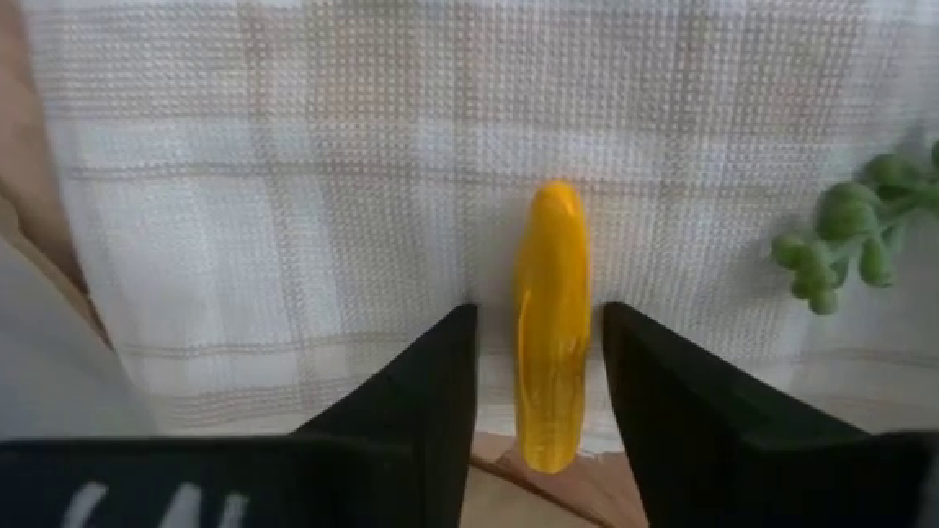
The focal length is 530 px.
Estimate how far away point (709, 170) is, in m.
0.099
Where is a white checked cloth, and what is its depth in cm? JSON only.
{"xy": [322, 97], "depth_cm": 9.5}
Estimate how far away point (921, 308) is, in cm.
11.1
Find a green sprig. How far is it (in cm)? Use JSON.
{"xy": [867, 208], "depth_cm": 9.6}
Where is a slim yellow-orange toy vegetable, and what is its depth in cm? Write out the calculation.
Location: (551, 281)
Edges: (516, 327), (588, 327)
Apparent size = 588 - 516 = 72 px
Physical size: about 1.4 cm
Distance from the camera = focal length * physical size / apparent size = 530 * 1.4 / 72 = 10.3 cm
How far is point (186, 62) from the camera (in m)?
0.092
